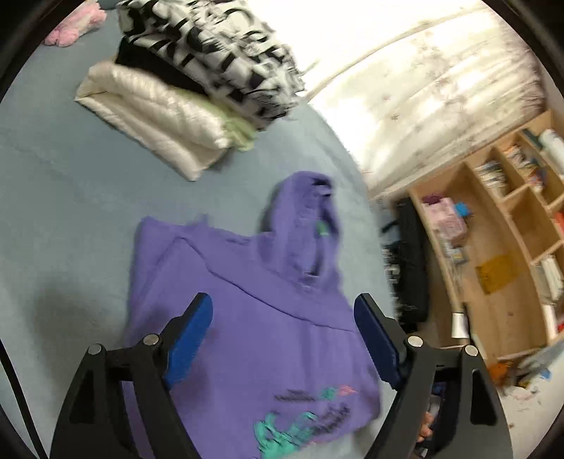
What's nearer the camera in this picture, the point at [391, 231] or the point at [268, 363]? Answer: The point at [268, 363] is in front.
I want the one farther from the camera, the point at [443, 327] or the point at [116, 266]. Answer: The point at [443, 327] is the farther one.
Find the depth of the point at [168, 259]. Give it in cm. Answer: It's roughly 20.8 cm from the lens.
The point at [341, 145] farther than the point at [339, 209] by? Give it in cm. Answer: Around 42.7 cm, I think.
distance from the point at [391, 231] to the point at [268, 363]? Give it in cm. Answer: Best guess: 122.2 cm.
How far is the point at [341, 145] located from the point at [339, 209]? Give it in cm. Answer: About 61.8 cm.
